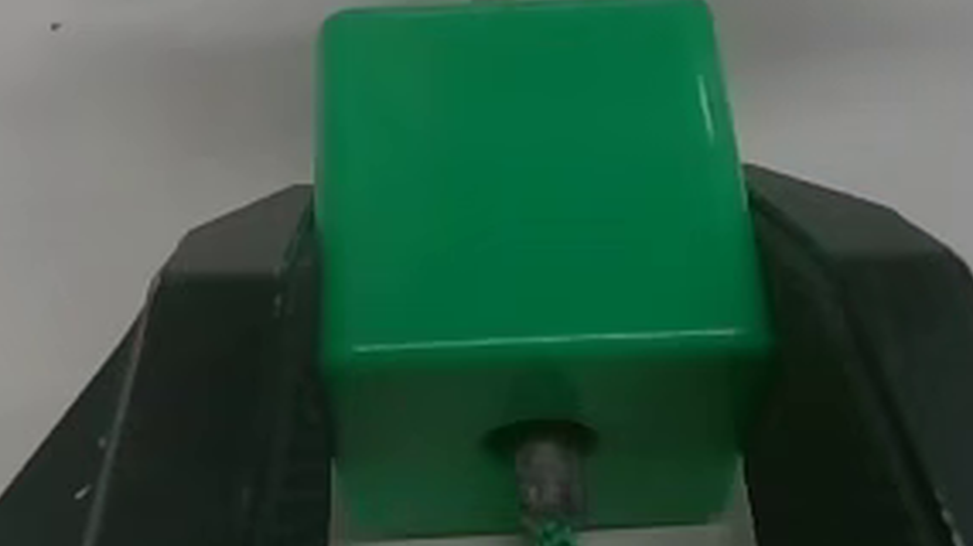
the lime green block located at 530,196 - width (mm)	26
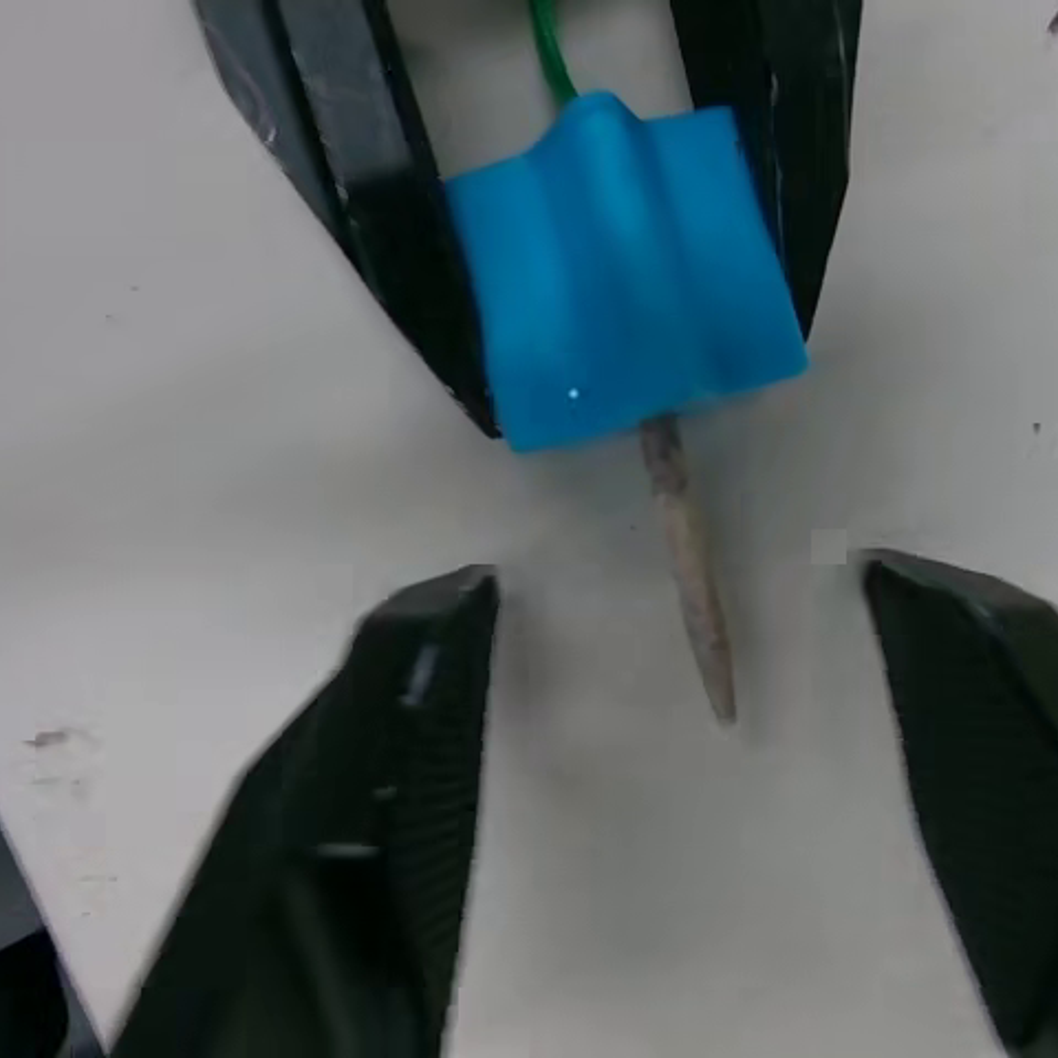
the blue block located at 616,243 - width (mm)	30
